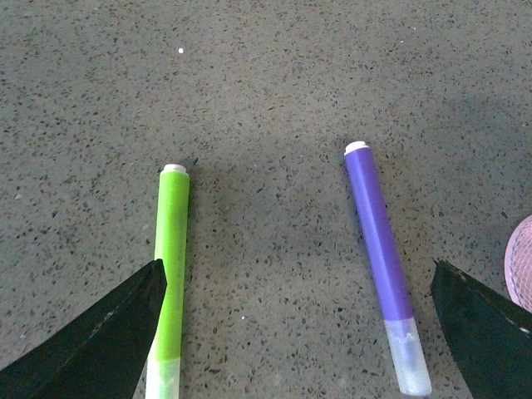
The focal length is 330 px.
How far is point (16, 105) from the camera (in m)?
0.187
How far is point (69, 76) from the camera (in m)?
0.195
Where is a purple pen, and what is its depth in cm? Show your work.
Pixel: (401, 330)
Edges: (372, 273), (399, 266)
Span in the image = sqrt((399 - 372)**2 + (273 - 266)**2) = 28 px
Physical span ~ 1.4 cm
Depth = focal length * physical span / span in the image = 330 * 1.4 / 28 = 16.5 cm
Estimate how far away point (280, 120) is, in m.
0.196
